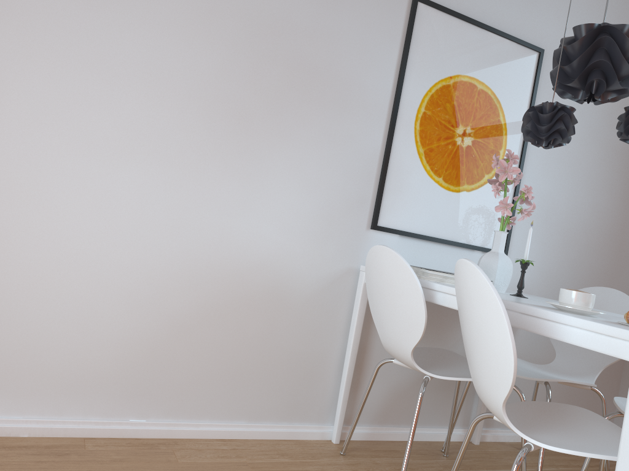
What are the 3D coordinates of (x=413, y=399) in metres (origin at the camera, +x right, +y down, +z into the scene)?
(0.54, 0.80, 2.55)

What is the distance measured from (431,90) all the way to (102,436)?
6.45ft

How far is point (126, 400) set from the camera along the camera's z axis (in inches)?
79.2

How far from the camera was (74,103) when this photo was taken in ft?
6.15

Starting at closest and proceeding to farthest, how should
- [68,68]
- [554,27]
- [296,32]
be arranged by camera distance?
1. [68,68]
2. [296,32]
3. [554,27]

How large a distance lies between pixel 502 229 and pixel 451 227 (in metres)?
0.38

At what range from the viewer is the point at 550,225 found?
2836 mm

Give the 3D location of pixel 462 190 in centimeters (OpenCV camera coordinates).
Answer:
(78, -18, 257)

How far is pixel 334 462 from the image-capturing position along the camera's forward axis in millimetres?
2129

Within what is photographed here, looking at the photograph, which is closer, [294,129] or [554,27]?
[294,129]

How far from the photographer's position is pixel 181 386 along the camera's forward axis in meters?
2.10

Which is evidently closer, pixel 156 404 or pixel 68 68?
pixel 68 68

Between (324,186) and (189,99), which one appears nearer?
(189,99)

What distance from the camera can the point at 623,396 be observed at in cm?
312

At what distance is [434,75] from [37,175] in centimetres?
171

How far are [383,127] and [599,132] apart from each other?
4.50 ft

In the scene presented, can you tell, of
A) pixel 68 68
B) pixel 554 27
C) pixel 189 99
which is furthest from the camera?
pixel 554 27

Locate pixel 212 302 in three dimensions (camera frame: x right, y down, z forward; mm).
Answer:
(-335, 286, 2123)

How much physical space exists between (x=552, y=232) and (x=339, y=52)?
1.50 meters

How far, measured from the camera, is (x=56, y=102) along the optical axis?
1854mm

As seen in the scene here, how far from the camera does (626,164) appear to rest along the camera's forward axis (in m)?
3.05

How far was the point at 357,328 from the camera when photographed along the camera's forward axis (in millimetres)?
2319

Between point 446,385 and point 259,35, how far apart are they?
1.81 metres
